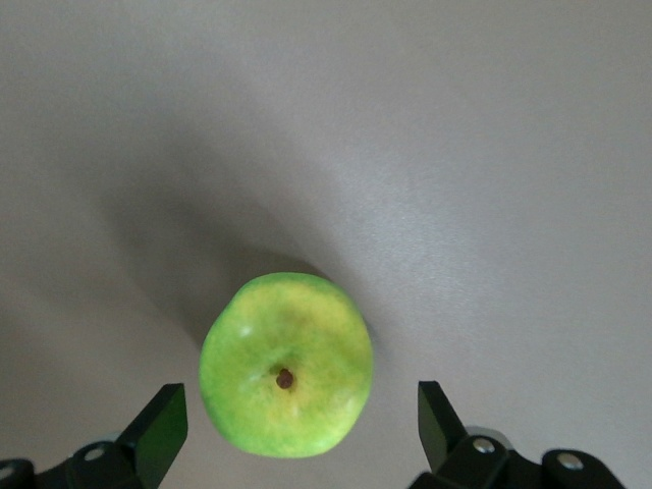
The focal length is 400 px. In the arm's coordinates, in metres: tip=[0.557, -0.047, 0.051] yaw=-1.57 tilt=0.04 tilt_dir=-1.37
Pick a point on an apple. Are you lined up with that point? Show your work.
Apple: at (286, 361)
Going straight down, the gripper lands at: (302, 389)
Gap right in the image ≈ -0.005 m
Gap up in the image ≈ 0.020 m
Image right, in the arm's axes = (cos(yaw), sin(yaw)) = (cos(-1.57), sin(-1.57)) = (0.001, -1.000)
Image up, in the arm's axes = (-sin(yaw), cos(yaw)) = (1.000, 0.001)
Move = gap right × image right + gap up × image up = -0.005 × (0.001, -1.000) + 0.020 × (1.000, 0.001) = (0.020, 0.005) m
Goal = tip + move = (0.557, -0.047) + (0.020, 0.005) = (0.577, -0.042) m
Distance to move = √(0.020² + 0.005²) = 0.021 m
Lined up (within 0.02 m)? 0.021 ≥ 0.02, so no
